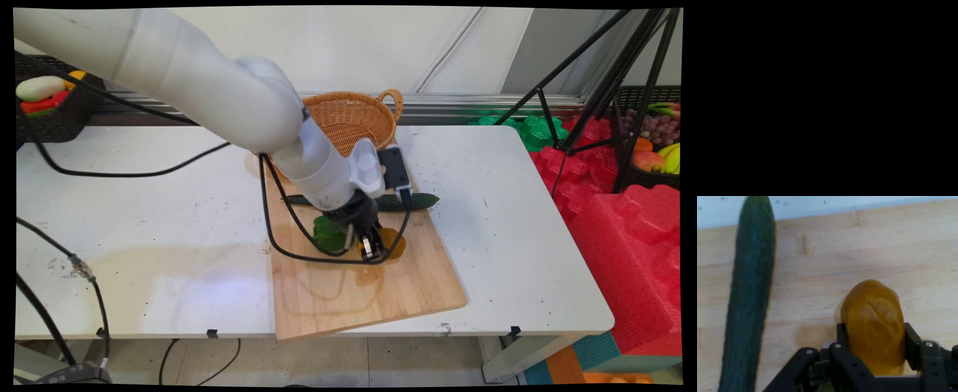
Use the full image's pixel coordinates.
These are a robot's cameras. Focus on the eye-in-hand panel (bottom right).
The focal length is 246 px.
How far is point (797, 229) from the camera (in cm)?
29.7
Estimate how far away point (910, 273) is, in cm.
27.2
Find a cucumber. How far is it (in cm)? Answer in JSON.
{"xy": [747, 298], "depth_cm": 25.0}
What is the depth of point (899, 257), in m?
0.276
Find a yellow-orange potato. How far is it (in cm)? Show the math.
Location: (873, 323)
Edge pixels: (846, 328), (904, 327)
Apparent span = √((904 − 846)² + (328 − 327)²) = 58 px
Physical span ≈ 3.9 cm
Distance = focal length × physical span ÷ apparent span = 246 × 3.9 ÷ 58 = 16.5 cm
